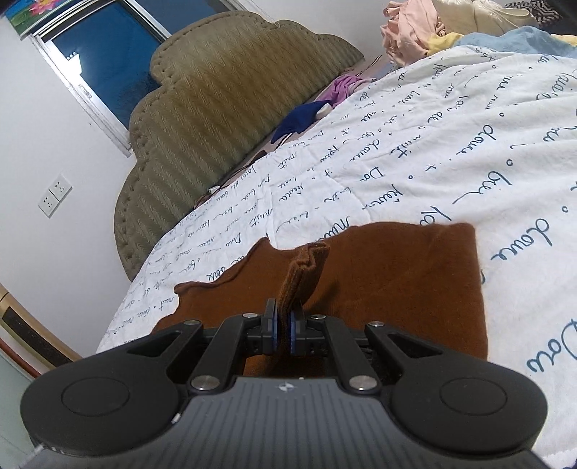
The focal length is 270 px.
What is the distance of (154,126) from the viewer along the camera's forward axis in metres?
1.007

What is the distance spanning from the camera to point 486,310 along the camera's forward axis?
107mm

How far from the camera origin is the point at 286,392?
5.3 cm

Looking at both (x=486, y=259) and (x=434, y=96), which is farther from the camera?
(x=434, y=96)

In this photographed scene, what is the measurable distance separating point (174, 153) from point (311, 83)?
3.063 ft

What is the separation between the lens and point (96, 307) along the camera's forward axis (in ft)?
3.075

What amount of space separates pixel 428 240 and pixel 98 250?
3.873 feet

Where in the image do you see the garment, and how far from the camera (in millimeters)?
[396, 281], 156 millimeters

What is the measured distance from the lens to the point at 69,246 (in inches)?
34.28

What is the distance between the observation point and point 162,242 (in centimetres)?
70.7

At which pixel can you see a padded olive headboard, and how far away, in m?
(216, 119), 1.150 m

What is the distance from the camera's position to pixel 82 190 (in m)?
0.899

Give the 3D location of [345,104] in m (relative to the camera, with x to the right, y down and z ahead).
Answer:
(0.137, -0.295, 0.529)

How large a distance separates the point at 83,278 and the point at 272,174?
38.38 inches

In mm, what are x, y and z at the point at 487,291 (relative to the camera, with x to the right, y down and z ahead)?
(111, 29, 113)

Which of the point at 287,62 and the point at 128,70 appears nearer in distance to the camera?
the point at 128,70

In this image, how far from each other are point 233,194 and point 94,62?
1.180 meters

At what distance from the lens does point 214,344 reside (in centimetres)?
7.4

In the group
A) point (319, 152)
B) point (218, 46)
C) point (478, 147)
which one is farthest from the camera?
point (218, 46)
